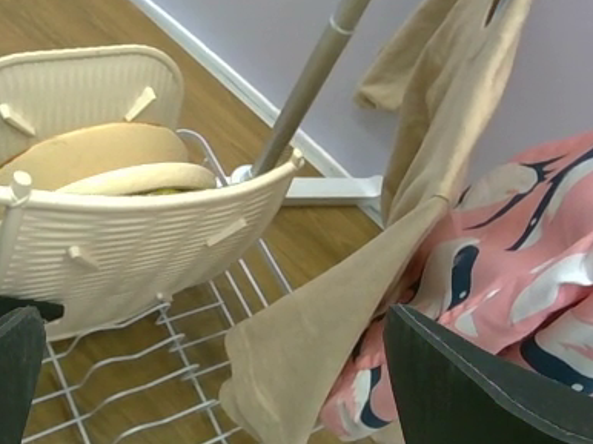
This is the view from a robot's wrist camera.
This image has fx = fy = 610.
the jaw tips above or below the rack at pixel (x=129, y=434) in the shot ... above
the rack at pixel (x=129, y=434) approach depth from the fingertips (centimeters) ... 13.0
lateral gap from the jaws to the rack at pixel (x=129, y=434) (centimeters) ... left: 8.5
